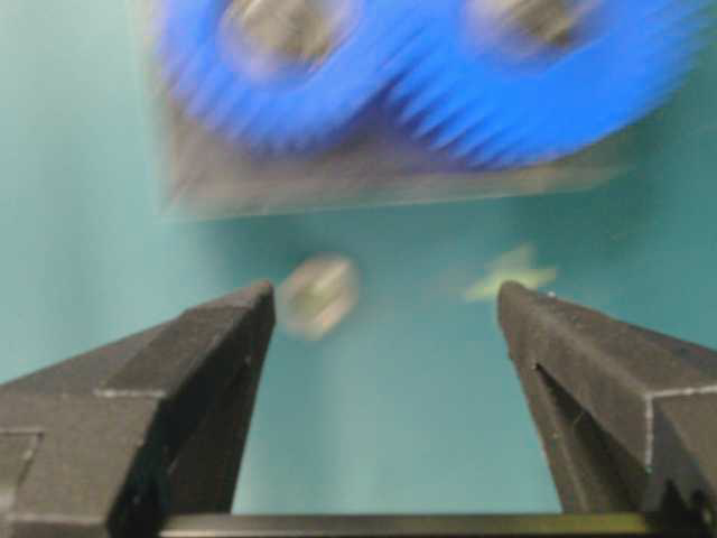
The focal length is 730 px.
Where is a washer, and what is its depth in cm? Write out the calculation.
Position in the image: (317, 294)
Endpoints: (286, 324), (352, 263)
Size in pixels = sqrt((352 - 286)^2 + (324 - 263)^2) = 90 px
Actual size ≈ 3.1 cm
Depth = focal length * actual size / size in pixels = 730 * 3.1 / 90 = 25.1 cm
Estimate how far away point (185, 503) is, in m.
0.116
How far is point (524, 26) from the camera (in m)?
0.188
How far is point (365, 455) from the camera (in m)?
0.254
